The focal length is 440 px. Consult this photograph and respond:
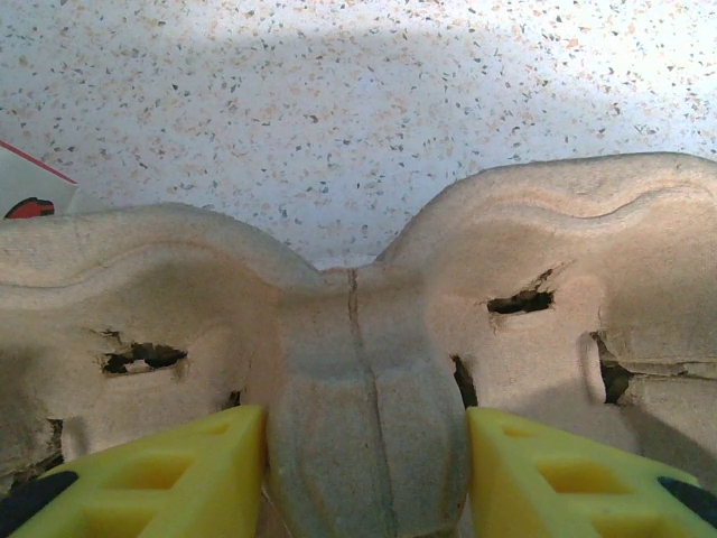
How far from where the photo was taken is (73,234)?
79mm

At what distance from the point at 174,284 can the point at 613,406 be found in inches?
4.93

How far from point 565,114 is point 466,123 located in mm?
48

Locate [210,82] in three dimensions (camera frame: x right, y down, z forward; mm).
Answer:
(-68, -86, 199)

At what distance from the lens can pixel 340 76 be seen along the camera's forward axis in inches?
7.96

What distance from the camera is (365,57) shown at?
0.204m

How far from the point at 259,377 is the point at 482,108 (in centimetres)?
16.4

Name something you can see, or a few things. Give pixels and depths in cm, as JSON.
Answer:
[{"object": "beige pulp cup carrier", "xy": [370, 370], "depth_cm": 8.5}]

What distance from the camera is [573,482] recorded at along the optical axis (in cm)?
7.0

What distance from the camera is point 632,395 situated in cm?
12.6

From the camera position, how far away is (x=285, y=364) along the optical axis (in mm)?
86

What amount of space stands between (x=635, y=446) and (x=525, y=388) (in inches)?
1.45

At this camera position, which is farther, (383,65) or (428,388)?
(383,65)

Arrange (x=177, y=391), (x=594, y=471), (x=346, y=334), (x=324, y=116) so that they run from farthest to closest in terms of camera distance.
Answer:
(x=324, y=116) > (x=177, y=391) > (x=346, y=334) > (x=594, y=471)

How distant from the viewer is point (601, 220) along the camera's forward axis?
0.096m

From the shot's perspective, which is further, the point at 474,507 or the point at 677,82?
the point at 677,82

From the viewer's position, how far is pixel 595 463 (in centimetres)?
6.7

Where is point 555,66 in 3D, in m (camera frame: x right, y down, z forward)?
(0.094, -0.097, 0.207)
